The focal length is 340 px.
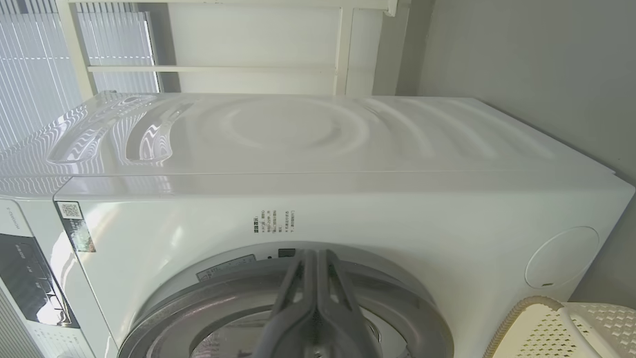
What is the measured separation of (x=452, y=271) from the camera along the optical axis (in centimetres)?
45.5

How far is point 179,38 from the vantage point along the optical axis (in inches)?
48.51

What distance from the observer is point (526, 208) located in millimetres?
426

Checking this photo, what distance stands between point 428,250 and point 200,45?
44.66 inches

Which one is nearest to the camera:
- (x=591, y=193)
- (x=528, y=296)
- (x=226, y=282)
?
(x=226, y=282)

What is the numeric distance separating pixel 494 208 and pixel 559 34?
0.391 metres

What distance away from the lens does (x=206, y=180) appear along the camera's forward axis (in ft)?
1.260

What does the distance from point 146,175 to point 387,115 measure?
45.8 centimetres

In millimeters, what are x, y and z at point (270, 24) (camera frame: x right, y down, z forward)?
(-167, -525, 1245)

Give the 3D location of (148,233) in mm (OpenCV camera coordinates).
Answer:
(-196, 62, 375)

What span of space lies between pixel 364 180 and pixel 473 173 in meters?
0.147

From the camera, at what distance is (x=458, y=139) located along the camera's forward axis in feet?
1.845

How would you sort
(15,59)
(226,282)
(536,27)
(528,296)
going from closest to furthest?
1. (226,282)
2. (528,296)
3. (536,27)
4. (15,59)

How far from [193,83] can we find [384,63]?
27.50 inches

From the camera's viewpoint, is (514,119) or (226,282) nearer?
(226,282)

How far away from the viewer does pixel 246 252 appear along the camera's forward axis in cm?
39.4

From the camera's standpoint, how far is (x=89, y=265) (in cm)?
39.0

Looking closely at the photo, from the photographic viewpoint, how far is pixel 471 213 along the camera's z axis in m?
0.417

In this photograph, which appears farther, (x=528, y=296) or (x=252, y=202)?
(x=528, y=296)

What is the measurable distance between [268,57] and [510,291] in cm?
110.2

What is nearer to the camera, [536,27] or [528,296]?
[528,296]

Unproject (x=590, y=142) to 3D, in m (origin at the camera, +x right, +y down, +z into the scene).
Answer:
(0.419, -0.056, 0.536)

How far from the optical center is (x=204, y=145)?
48.4 cm
